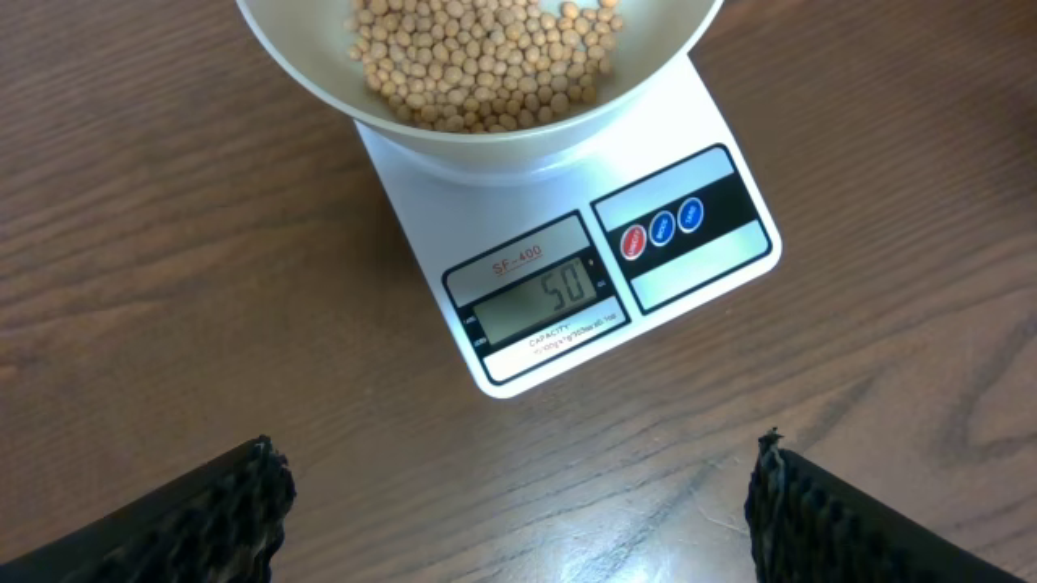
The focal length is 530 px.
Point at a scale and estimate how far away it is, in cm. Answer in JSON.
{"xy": [580, 243], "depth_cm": 23.3}
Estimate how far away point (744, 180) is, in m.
0.235
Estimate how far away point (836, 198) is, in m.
0.254
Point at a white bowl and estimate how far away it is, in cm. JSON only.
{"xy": [297, 25], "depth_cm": 19.0}
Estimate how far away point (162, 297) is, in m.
0.252
